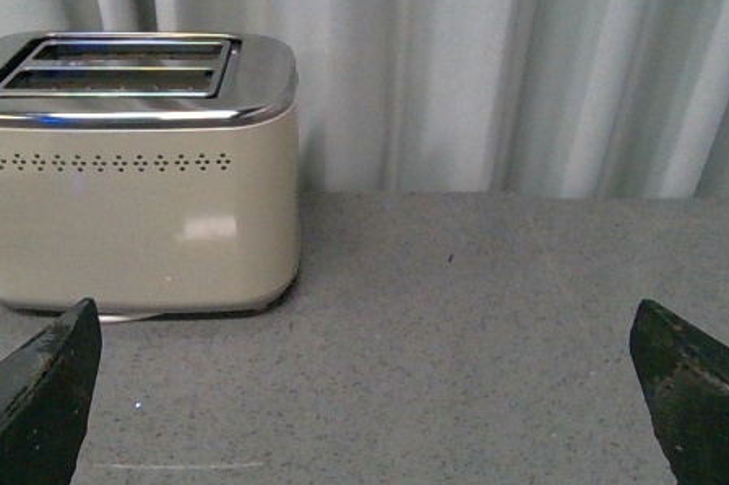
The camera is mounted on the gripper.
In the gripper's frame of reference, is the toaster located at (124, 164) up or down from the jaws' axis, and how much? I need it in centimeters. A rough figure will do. Down: 14 centimeters.
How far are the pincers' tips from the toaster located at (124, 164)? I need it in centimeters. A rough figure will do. Approximately 34 centimeters.
